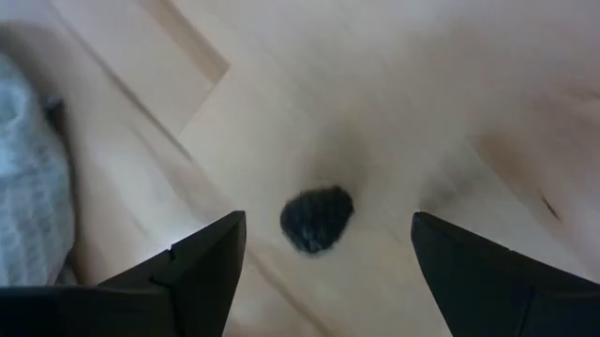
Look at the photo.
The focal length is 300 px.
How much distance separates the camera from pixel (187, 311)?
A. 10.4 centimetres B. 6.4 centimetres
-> B
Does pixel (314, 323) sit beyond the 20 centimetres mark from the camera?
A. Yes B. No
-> B
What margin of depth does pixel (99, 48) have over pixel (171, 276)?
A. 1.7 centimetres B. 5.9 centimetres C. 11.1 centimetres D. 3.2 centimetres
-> C
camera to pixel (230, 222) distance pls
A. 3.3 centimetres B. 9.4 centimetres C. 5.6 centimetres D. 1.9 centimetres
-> B
